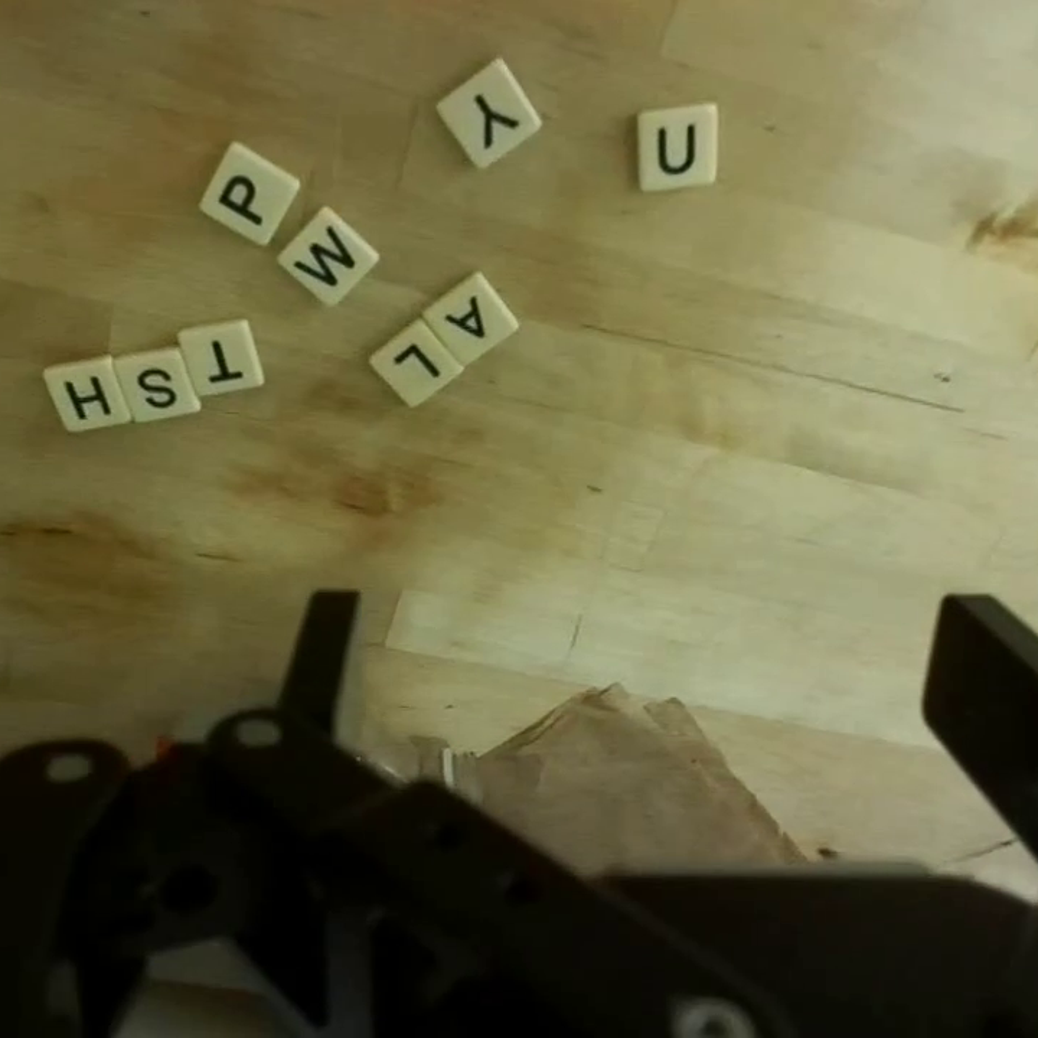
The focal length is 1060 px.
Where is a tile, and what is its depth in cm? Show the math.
Location: (488, 113)
Edge pixels: (456, 138), (524, 91)
Apparent size = √((524 − 456)² + (138 − 91)²) = 83 px
Real size ≈ 1.9 cm
Depth = focal length × real size ÷ apparent size = 1060 × 1.9 ÷ 83 = 24.3 cm
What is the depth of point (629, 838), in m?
0.386
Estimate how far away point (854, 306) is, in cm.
28.5
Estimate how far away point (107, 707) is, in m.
0.347
